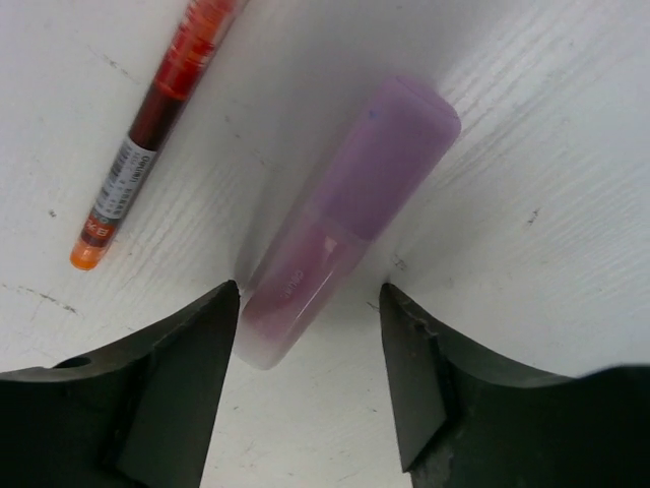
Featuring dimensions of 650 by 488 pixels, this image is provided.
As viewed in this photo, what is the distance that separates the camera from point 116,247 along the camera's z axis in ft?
0.477

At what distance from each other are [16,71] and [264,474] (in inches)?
9.04

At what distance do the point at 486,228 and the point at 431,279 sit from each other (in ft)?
0.088

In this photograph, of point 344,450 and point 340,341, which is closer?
point 340,341

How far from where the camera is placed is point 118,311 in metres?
0.165

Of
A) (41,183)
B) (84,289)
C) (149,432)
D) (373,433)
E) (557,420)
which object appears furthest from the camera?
(373,433)

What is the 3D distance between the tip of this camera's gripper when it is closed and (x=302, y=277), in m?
0.017

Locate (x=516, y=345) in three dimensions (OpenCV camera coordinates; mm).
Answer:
(78, 39, 162)

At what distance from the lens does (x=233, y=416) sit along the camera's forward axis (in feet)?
0.670

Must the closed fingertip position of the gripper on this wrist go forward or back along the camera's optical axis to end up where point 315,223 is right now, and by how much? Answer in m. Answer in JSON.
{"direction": "back", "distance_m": 0.024}

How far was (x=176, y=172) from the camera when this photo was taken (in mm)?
127

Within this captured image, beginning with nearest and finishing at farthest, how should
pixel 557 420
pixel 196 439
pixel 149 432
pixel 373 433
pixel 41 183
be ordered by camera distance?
pixel 557 420 → pixel 149 432 → pixel 196 439 → pixel 41 183 → pixel 373 433

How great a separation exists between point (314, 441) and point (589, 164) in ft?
0.594

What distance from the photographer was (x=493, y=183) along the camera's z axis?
0.402ft

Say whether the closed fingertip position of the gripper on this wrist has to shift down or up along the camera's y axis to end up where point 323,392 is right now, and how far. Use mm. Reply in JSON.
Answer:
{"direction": "down", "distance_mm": 51}

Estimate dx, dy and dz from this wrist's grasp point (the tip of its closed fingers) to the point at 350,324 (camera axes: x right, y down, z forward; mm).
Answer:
(17, 14, 12)

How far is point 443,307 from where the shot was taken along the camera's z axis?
15.3 centimetres

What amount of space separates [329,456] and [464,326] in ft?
0.390

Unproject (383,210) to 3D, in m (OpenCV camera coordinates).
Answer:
(0.018, -0.012, 0.121)

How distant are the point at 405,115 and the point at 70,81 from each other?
9.5cm

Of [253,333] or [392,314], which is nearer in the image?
[392,314]

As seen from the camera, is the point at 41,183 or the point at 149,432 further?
the point at 41,183

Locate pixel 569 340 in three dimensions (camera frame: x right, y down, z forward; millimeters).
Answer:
(98, 36, 159)

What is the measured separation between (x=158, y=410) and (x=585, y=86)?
0.428 feet

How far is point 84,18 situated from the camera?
10.3 centimetres

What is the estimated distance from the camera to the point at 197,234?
140 mm

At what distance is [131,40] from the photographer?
10.5 cm
